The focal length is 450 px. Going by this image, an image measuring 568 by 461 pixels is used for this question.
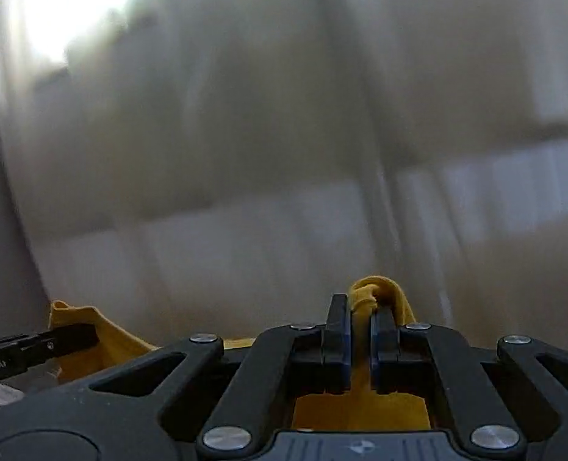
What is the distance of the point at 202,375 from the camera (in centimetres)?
7.8

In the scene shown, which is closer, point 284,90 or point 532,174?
point 532,174

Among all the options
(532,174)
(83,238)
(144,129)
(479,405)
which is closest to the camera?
(479,405)

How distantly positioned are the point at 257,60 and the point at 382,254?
364 millimetres

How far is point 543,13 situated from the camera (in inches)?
19.05

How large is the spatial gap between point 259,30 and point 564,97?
0.468 metres

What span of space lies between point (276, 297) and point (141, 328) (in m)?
0.390

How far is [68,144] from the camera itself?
941 mm

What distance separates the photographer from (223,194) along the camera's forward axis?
0.787m

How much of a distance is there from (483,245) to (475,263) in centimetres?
3.1

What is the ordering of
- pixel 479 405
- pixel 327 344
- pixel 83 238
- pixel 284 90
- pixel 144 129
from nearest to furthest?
pixel 479 405 → pixel 327 344 → pixel 284 90 → pixel 144 129 → pixel 83 238

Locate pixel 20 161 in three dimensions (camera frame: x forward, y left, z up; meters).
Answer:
(1.052, 0.705, 0.164)

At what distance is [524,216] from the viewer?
0.577 meters

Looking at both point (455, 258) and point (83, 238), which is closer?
point (455, 258)

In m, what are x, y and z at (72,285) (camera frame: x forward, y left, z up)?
(1.075, 0.545, -0.145)

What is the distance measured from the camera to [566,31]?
477 millimetres

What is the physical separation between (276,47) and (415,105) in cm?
23.6

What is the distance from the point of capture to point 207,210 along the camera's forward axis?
813mm

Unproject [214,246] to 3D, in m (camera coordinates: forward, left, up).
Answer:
(0.829, 0.128, -0.029)

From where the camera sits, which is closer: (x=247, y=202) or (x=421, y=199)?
(x=421, y=199)

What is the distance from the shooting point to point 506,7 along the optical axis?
19.85 inches

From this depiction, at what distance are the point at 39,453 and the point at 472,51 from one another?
63.1 cm

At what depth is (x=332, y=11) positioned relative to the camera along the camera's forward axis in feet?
2.007
